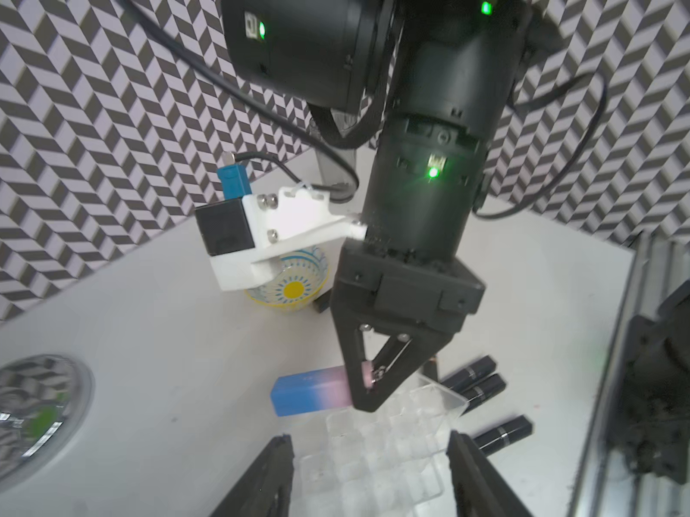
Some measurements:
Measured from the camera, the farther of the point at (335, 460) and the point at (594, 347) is the point at (594, 347).
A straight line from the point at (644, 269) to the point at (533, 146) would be 27.1 cm long.
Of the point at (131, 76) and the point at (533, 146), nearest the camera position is the point at (131, 76).
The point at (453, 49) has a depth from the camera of 12.1 cm.
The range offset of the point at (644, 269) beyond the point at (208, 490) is 16.1 cm.
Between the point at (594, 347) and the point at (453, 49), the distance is 42.2 cm.
